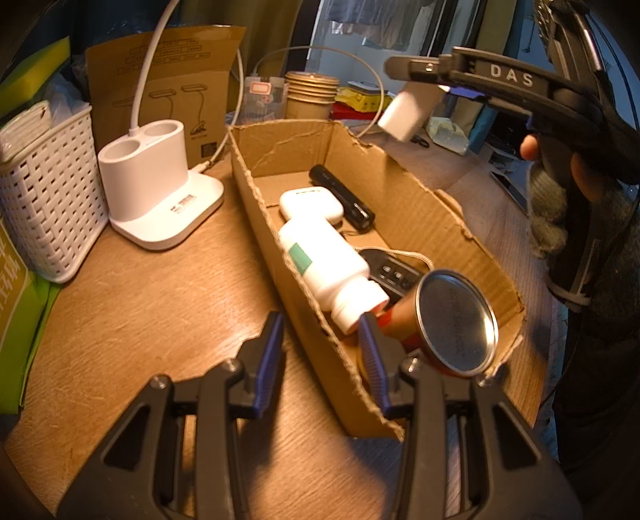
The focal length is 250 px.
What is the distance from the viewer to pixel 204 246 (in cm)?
18.1

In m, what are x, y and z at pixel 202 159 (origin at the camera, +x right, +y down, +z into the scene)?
(-0.139, -0.120, 0.255)

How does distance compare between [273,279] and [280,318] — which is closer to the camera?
[280,318]

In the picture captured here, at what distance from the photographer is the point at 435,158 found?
0.435m

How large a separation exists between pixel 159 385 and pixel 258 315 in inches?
3.70

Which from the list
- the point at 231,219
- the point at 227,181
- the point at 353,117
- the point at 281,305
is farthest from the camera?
the point at 353,117

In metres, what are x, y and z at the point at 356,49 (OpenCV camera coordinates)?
(0.403, -2.185, 1.838)

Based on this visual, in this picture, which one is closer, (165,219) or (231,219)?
(165,219)

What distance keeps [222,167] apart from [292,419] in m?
0.265

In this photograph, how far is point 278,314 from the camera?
0.119 m

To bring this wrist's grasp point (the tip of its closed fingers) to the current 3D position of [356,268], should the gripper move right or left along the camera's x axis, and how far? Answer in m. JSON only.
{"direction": "right", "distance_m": 0.022}

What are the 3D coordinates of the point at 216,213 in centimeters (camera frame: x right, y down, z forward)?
(-9.2, -4.1, 20.8)

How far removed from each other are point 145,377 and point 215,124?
264 millimetres

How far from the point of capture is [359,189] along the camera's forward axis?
23.8cm

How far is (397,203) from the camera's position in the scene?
0.659 ft

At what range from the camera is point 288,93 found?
0.856 feet

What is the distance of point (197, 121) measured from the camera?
21.8cm

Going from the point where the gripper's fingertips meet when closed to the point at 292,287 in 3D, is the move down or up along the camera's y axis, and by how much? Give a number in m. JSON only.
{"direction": "up", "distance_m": 0.021}

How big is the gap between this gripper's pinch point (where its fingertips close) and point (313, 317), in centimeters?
3.0

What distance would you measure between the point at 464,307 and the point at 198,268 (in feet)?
0.569

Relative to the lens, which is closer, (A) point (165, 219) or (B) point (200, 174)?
(A) point (165, 219)

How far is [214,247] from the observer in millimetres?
182

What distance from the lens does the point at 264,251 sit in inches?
6.61

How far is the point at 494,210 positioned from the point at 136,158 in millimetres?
502

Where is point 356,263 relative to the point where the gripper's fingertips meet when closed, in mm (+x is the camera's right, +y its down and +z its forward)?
(23, -32, 14)

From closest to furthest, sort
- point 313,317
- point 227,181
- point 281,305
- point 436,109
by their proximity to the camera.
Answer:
point 313,317
point 281,305
point 227,181
point 436,109

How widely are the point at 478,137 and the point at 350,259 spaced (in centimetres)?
122.6
